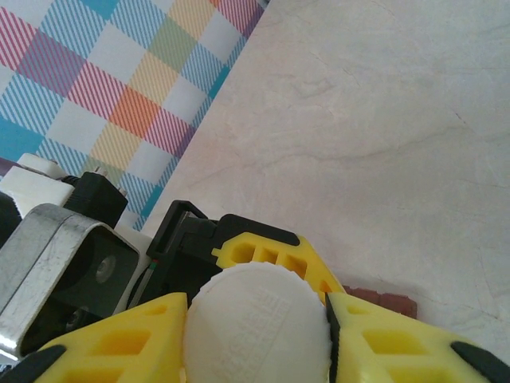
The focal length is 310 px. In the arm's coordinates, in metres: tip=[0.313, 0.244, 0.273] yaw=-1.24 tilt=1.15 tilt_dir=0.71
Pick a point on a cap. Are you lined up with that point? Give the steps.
Cap: pixel (259, 319)
Going straight down, the gripper lands at: (256, 310)
Error right in the image ≈ 0.007 m
Error up in the image ≈ -0.004 m
Image right, in the arm's axes = (cos(yaw), sin(yaw)) = (cos(-1.24), sin(-1.24)) = (0.325, -0.946)
Image up, in the arm's axes = (-sin(yaw), cos(yaw)) = (0.946, 0.325)
Move = error right × image right + error up × image up = 0.007 × (0.325, -0.946) + (-0.004) × (0.946, 0.325) = (-0.002, -0.008) m
Goal = tip + move = (0.313, 0.244) + (-0.002, -0.008) = (0.311, 0.236) m
Distance to move = √((-0.002)² + (-0.008)²) = 0.008 m
Lined up (within 0.02 m)? 0.008 < 0.02, so yes
